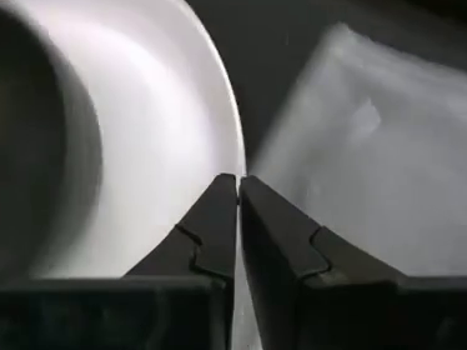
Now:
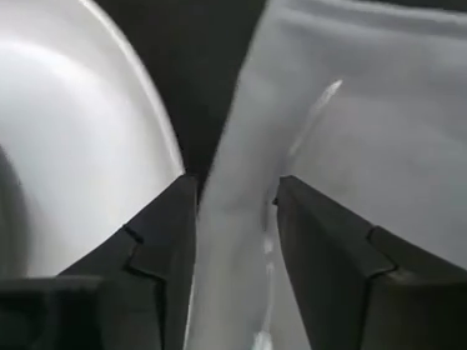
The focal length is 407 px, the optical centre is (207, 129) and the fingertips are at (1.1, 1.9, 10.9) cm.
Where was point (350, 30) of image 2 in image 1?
[389, 80]
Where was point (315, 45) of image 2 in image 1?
[361, 86]
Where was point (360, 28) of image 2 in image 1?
[397, 80]
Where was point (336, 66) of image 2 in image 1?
[375, 104]
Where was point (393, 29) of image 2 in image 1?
[421, 84]
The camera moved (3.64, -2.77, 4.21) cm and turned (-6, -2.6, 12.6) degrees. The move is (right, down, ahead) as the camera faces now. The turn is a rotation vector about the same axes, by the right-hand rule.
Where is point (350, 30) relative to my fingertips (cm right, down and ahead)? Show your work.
Match in image 1: (389, 80)
Lens distortion: small
Without the rotation = (389, 80) rotated by (6, 2.6, -12.6) degrees = (395, -8)
Disparity in x = 395 - 350 = 45 px
Pixels from centre = 395 - 207 = 188 px
Depth = (focal length * move right - pixels from centre * move ahead) / disparity = (407 * 3.64 - 188 * 4.21) / 45 = (1481.48 - 791.48) / 45 = 690 / 45 = 15.3 cm
Right of the camera = (x - centre x) * depth / focal length = (350 - 207) * 15.3 / 407 = 5.4 cm
Down from the camera = (y - centre y) * depth / focal length = (30 - 129) * 15.3 / 407 = -3.7 cm
Offset = (right, down, depth) - fingertips = (5.4, -3.7, 15.3) - (1.1, 1.9, 10.9) = (4.3, -5.6, 4.4) cm
Between the fingers? no
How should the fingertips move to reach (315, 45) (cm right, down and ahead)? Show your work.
Match in image 1: (361, 86)
Lens distortion: small
Without the rotation = (361, 86) rotated by (6, 2.6, -12.6) degrees = (367, 5)
Disparity in x = 367 - 315 = 52 px
Pixels from centre = 367 - 207 = 160 px
Depth = (focal length * move right - pixels from centre * move ahead) / disparity = (407 * 3.64 - 160 * 4.21) / 52 = (1481.48 - 673.6) / 52 = 807.88 / 52 = 15.5 cm
Right of the camera = (x - centre x) * depth / focal length = (315 - 207) * 15.5 / 407 = 4.1 cm
Down from the camera = (y - centre y) * depth / focal length = (45 - 129) * 15.5 / 407 = -3.2 cm
Offset = (right, down, depth) - fingertips = (4.1, -3.2, 15.5) - (1.1, 1.9, 10.9) = (3.0, -5.1, 4.6) cm
Between the fingers? no
